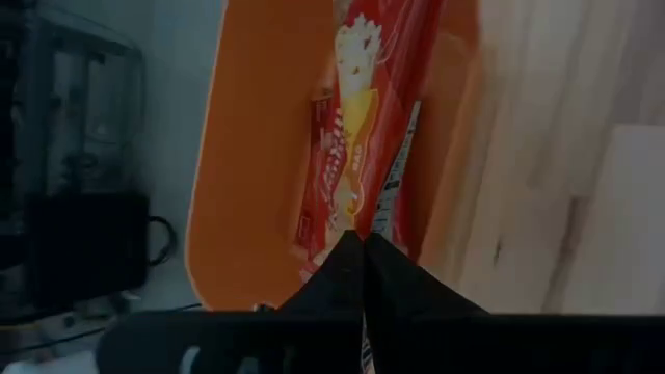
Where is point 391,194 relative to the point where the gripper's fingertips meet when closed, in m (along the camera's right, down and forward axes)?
(0.009, -0.018, 0.004)

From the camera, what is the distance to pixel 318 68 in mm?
299

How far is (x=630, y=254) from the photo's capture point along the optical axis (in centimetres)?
21.2

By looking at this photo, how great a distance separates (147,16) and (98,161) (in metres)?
1.01

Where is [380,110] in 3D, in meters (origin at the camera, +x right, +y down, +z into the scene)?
(0.015, -0.026, 0.108)

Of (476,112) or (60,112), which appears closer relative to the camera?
(476,112)

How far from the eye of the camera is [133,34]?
2.24 meters

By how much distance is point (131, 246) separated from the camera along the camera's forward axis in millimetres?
2082

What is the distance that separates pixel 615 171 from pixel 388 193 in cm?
19.6

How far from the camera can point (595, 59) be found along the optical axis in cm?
22.2

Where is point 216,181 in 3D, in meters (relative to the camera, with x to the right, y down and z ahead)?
(-0.096, -0.008, 0.271)

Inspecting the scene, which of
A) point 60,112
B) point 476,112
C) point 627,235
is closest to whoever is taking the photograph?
point 627,235

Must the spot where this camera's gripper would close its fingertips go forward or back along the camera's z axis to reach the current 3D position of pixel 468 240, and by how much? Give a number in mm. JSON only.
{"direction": "forward", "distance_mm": 159}

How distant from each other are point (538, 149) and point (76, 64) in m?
2.65

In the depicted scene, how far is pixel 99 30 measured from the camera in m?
2.32

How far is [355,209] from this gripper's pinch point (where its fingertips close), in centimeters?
1.4

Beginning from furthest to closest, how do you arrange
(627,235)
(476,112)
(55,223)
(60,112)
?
1. (60,112)
2. (55,223)
3. (476,112)
4. (627,235)

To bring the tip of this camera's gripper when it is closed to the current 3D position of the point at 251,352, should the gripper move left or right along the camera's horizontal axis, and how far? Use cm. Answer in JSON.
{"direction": "left", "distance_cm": 1.9}

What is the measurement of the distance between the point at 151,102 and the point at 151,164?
39.6cm

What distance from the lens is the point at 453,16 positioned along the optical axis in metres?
0.27

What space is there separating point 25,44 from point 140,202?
1.04 meters

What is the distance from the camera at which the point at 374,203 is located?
0.362ft

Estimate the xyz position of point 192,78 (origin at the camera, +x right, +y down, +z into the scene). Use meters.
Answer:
(-0.797, -0.629, 1.872)

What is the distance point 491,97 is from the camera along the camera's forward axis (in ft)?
0.85

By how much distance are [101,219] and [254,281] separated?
2170 millimetres

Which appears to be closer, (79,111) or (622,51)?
(622,51)
